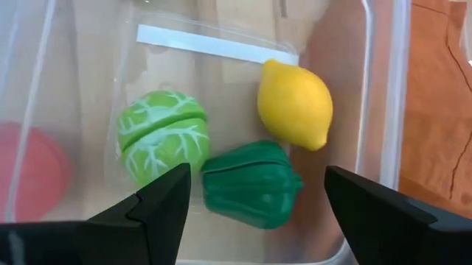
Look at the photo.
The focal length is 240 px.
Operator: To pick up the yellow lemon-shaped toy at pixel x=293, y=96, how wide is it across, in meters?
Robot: about 0.045m
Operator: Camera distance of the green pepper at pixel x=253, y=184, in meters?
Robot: about 0.125m
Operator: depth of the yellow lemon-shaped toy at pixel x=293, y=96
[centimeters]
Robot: about 13.6cm
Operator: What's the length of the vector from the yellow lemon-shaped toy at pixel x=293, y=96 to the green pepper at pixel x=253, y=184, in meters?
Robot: about 0.054m
